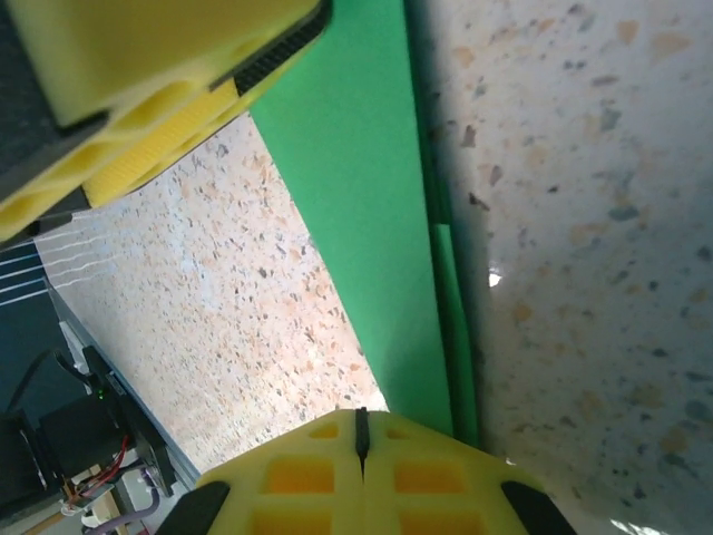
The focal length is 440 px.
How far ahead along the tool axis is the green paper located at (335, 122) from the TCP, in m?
0.019 m
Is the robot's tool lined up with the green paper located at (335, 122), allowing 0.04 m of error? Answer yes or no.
no
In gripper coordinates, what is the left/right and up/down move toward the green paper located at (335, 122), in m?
0.006 m to the left, then 0.061 m up
